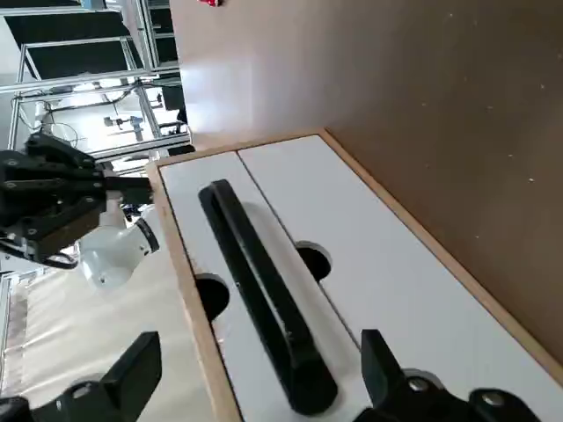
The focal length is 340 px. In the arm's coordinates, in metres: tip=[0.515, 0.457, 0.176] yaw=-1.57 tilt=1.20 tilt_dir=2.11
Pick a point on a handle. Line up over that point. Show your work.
Handle: at (265, 291)
Where the gripper would land: (522, 229)
Gap right in the image ≈ -0.043 m
Gap up in the image ≈ -0.024 m
Image right, in the arm's axes = (cos(yaw), sin(yaw)) = (cos(-1.57), sin(-1.57)) = (0.001, -1.000)
Image up, in the arm's axes = (-sin(yaw), cos(yaw)) = (1.000, 0.001)
Move = gap right × image right + gap up × image up = -0.043 × (0.001, -1.000) + (-0.024) × (1.000, 0.001) = (-0.024, 0.043) m
Target = tip + move = (0.515, 0.457) + (-0.024, 0.043) = (0.491, 0.500) m
Distance to move = √((-0.024)² + 0.043²) = 0.049 m
Lined up before the move (within 0.02 m)? 0.049 ≥ 0.02, so no
